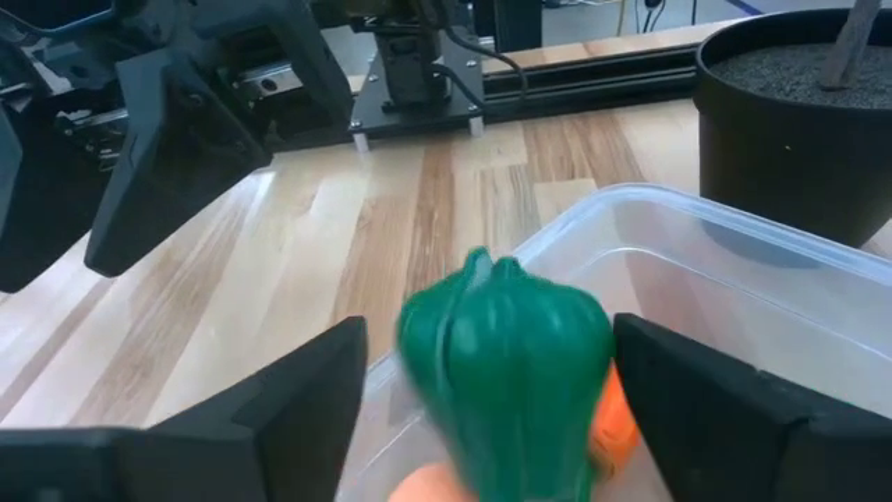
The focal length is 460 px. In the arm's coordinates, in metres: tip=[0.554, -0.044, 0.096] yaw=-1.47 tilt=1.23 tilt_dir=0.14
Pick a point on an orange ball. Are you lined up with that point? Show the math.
Orange ball: at (432, 481)
Going straight down, the gripper lands at: (491, 330)
Error right in the picture ≈ -0.018 m
Error up in the picture ≈ -0.019 m
Picture right, in the arm's axes = (cos(yaw), sin(yaw)) = (cos(-1.47), sin(-1.47)) = (0.101, -0.995)
Picture up, in the arm's axes = (-sin(yaw), cos(yaw)) = (0.995, 0.101)
Move = error right × picture right + error up × picture up = -0.018 × (0.101, -0.995) + (-0.019) × (0.995, 0.101) = (-0.021, 0.016) m
New position = tip + move = (0.554, -0.044) + (-0.021, 0.016) = (0.533, -0.028) m
Length of the move = √((-0.021)² + 0.016²) = 0.026 m
Lined up (within 0.02 m)? 0.026 ≥ 0.02, so no
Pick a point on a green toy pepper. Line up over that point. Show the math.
Green toy pepper: at (506, 336)
Going straight down, the gripper lands at: (491, 330)
Error right in the picture ≈ 0.003 m
Error up in the picture ≈ -0.014 m
Picture right, in the arm's axes = (cos(yaw), sin(yaw)) = (cos(-1.47), sin(-1.47)) = (0.101, -0.995)
Picture up, in the arm's axes = (-sin(yaw), cos(yaw)) = (0.995, 0.101)
Move = error right × picture right + error up × picture up = 0.003 × (0.101, -0.995) + (-0.014) × (0.995, 0.101) = (-0.014, -0.004) m
New position = tip + move = (0.554, -0.044) + (-0.014, -0.004) = (0.540, -0.048) m
Length of the move = √((-0.014)² + (-0.004)²) = 0.015 m
Lined up before moving (within 0.02 m)? 0.015 < 0.02, so yes
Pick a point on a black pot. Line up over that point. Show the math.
Black pot: at (795, 155)
Going straight down, the gripper lands at: (491, 330)
Error right in the picture ≈ 0.137 m
Error up in the picture ≈ 0.104 m
Picture right, in the arm's axes = (cos(yaw), sin(yaw)) = (cos(-1.47), sin(-1.47)) = (0.101, -0.995)
Picture up, in the arm's axes = (-sin(yaw), cos(yaw)) = (0.995, 0.101)
Move = error right × picture right + error up × picture up = 0.137 × (0.101, -0.995) + 0.104 × (0.995, 0.101) = (0.117, -0.126) m
New position = tip + move = (0.554, -0.044) + (0.117, -0.126) = (0.671, -0.170) m
Length of the move = √(0.117² + (-0.126)²) = 0.172 m
Lined up before moving (within 0.02 m)? 0.172 ≥ 0.02, so no
